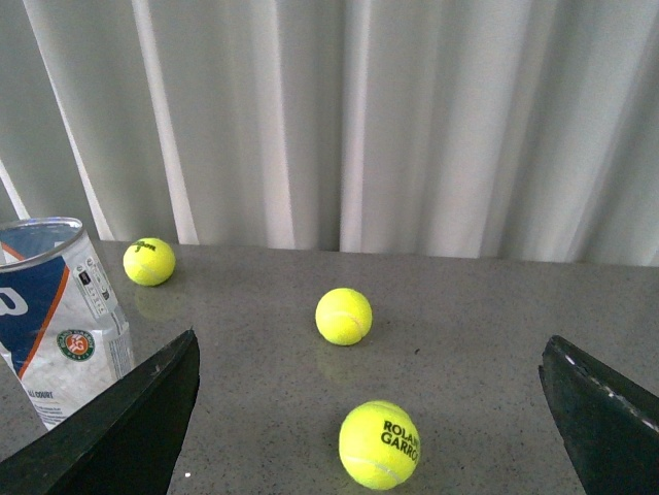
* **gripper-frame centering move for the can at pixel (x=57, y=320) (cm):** 17.7 to the left and 9.2 down
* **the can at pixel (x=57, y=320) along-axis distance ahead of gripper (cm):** 12.0
